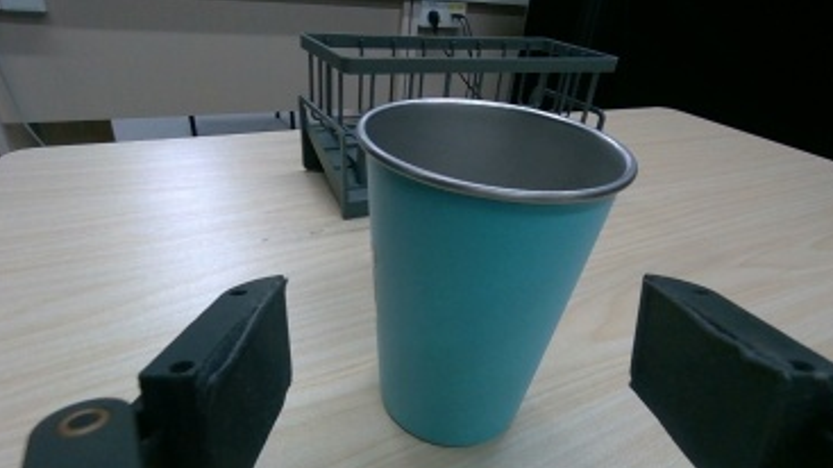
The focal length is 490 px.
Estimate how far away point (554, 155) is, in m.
0.18
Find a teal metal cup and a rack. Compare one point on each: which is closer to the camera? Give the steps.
Teal metal cup: pixel (491, 287), depth ≈ 13.5 cm
Rack: pixel (371, 69), depth ≈ 29.3 cm
Compare the depths: 13.5 < 29.3
Closer to the camera: teal metal cup
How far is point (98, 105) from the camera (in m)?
1.37
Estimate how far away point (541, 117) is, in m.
0.18
